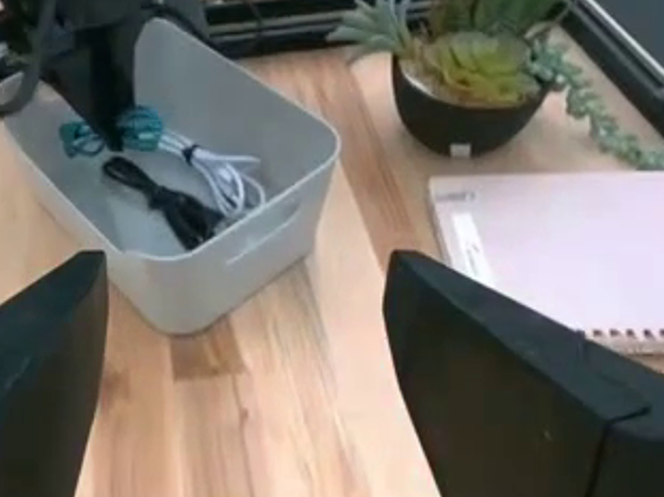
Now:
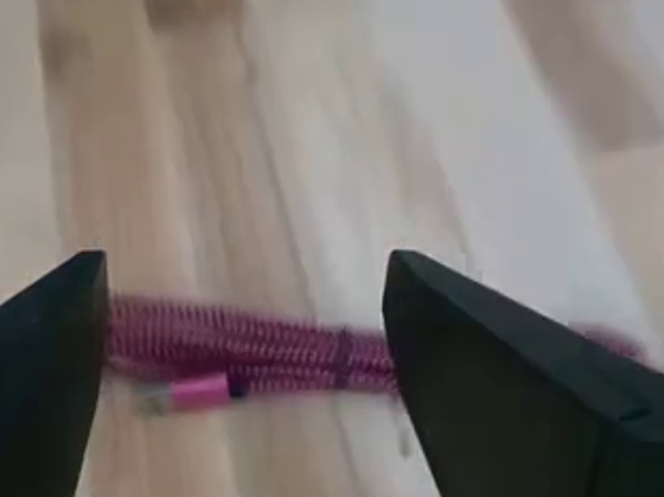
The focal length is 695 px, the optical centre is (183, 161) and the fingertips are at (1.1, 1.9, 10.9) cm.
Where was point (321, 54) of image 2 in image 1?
[294, 409]
